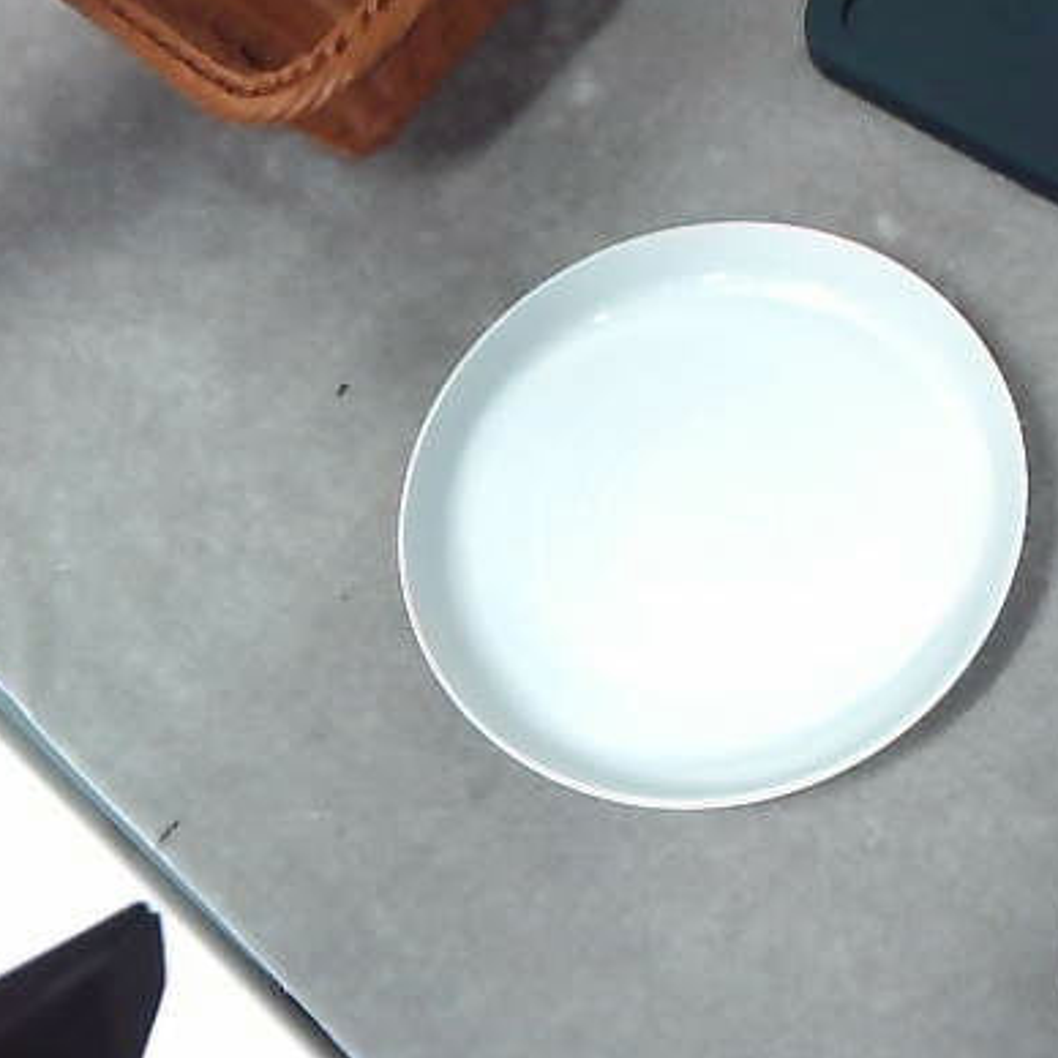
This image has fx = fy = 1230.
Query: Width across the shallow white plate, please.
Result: roughly 18.4 cm
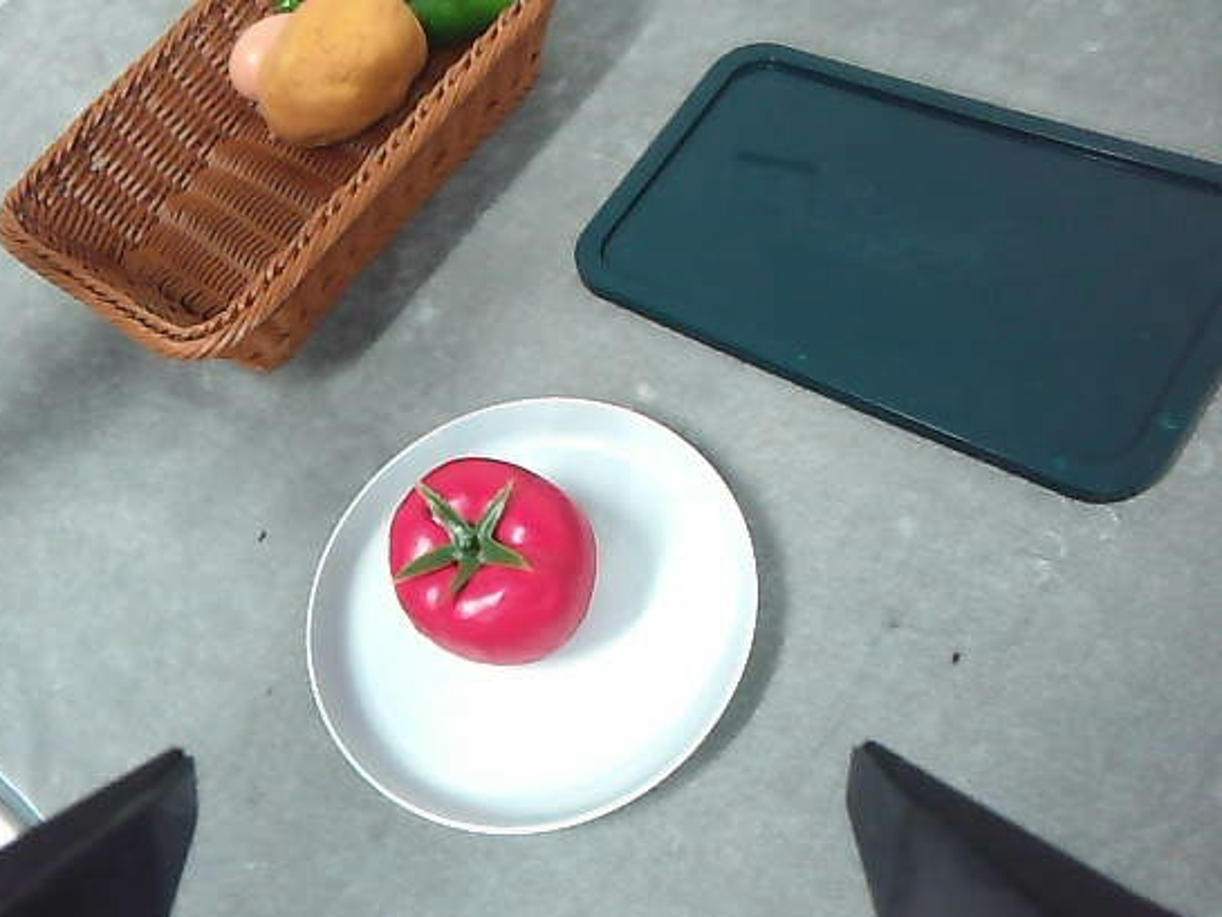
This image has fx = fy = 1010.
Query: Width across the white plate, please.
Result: roughly 18.4 cm
